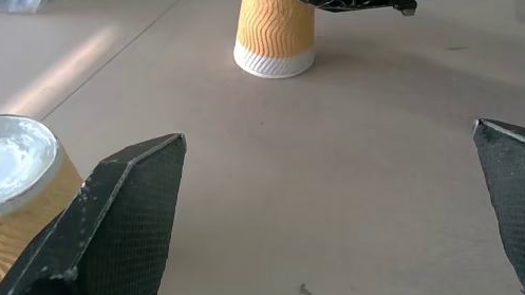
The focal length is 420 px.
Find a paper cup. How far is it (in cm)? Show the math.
Position in the image: (276, 25)
Edge pixels: (240, 14), (314, 14)
Size in pixels = 314 - 240 = 74 px
Physical size ≈ 5.7 cm
Distance from the camera = focal length × physical size / size in pixels = 420 × 5.7 / 74 = 32.4 cm
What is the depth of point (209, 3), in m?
0.434
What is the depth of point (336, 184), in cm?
27.1
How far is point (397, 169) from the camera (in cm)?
28.6
